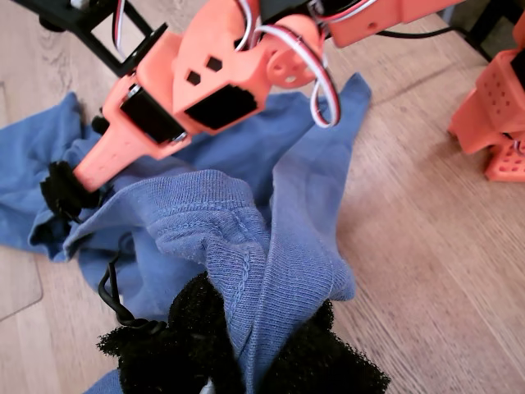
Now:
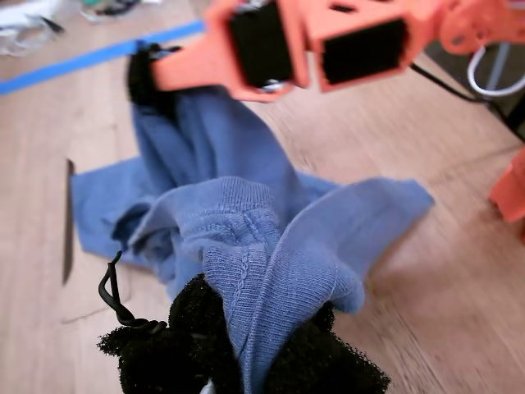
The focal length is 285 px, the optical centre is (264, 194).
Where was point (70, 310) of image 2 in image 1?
out of view
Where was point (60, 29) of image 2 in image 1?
out of view
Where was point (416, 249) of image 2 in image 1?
[367, 196]
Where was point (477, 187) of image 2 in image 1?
[434, 118]
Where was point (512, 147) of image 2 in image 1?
[472, 64]
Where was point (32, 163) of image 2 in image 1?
out of view
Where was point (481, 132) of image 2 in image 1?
[439, 51]
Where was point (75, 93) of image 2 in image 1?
out of view
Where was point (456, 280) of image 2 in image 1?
[411, 227]
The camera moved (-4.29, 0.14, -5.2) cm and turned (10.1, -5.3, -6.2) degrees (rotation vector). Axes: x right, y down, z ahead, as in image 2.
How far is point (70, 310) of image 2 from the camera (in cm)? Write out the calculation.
Match in image 1: out of view, so can't triangulate
Depth ~ 31.5 cm
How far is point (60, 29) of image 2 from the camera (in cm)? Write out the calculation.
Match in image 1: out of view, so can't triangulate
Depth ~ 67.3 cm
